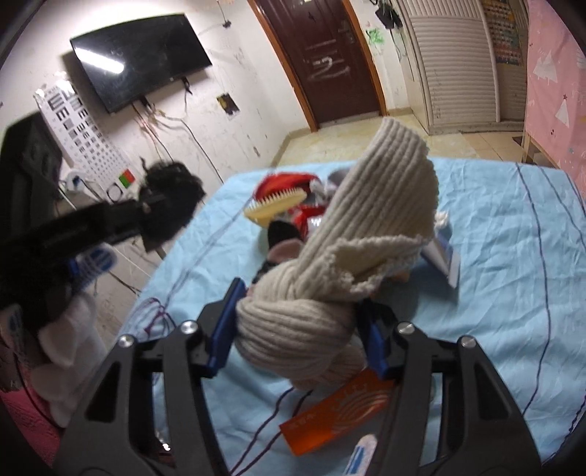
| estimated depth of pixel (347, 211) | 3.5 inches |
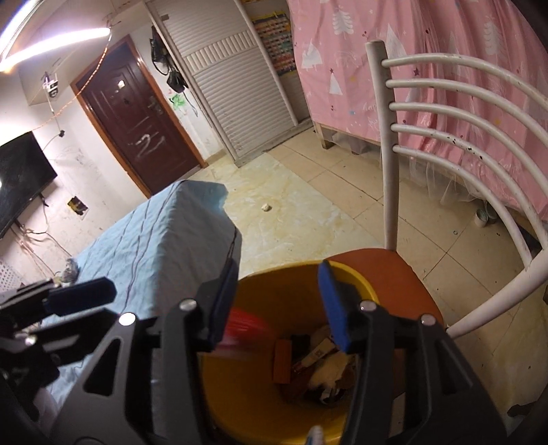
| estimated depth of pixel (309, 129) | 82.1 inches |
